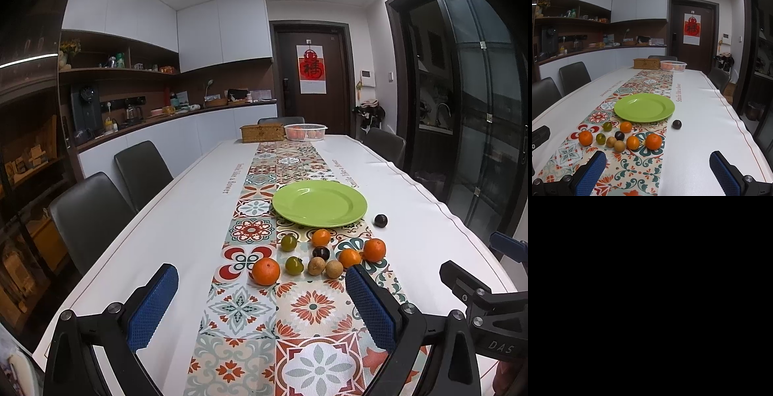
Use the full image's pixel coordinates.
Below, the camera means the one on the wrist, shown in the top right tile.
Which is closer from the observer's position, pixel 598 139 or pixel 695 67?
pixel 598 139

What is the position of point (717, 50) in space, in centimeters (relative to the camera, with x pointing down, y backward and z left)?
(-96.0, -209.3, -123.7)

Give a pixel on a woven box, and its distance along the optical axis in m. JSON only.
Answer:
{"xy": [646, 63], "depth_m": 1.205}

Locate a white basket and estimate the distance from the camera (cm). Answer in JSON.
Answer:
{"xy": [673, 65], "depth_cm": 113.2}

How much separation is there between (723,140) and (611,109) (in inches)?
16.10

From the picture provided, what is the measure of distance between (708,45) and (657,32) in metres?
1.04

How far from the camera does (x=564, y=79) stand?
39.30 inches

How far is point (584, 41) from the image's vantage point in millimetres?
1766

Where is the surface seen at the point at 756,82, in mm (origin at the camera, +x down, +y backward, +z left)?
(-331, -1560, -1734)

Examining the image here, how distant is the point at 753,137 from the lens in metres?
1.15

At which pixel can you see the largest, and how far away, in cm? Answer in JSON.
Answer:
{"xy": [653, 141], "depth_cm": 27.2}

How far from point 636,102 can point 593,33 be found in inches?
86.35

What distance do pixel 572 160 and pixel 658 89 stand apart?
53.4 cm

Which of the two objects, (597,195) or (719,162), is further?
(597,195)

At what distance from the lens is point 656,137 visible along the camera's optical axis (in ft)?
0.91

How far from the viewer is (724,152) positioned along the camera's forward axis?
26.5cm

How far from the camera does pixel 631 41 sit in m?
2.17

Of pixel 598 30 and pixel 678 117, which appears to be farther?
pixel 598 30

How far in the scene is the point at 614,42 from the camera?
7.271ft

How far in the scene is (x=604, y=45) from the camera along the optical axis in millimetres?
2215
